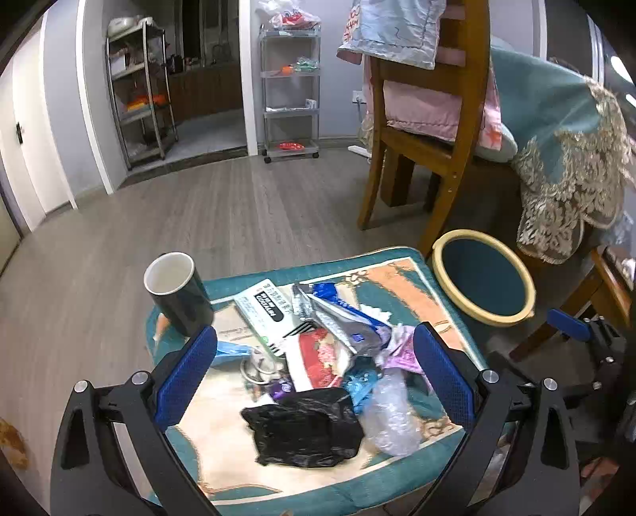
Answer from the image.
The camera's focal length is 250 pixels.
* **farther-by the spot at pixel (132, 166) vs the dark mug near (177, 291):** 1286 millimetres.
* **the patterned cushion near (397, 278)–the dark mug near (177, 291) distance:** 367 millimetres.
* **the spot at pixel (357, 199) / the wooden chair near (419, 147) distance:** 562 millimetres.
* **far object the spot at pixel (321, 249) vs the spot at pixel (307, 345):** The spot at pixel (321, 249).
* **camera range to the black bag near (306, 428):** 203 millimetres.
